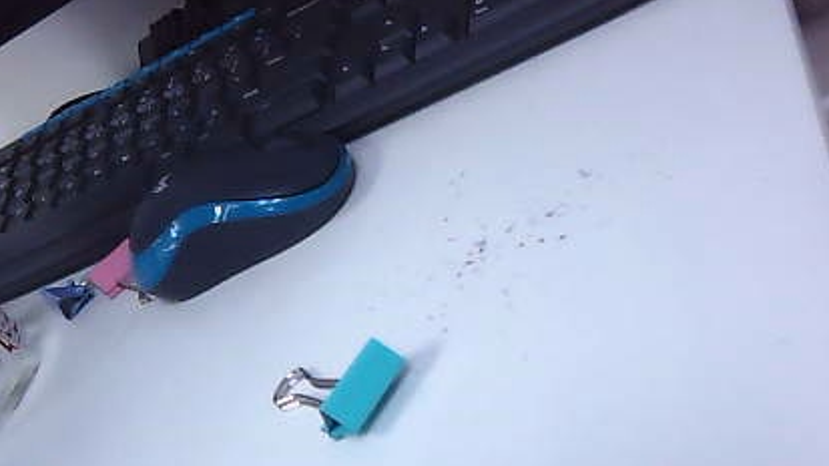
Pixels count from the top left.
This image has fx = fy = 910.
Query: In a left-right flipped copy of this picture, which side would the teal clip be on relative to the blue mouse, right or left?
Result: left
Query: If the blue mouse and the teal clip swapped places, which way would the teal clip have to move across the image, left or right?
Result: left
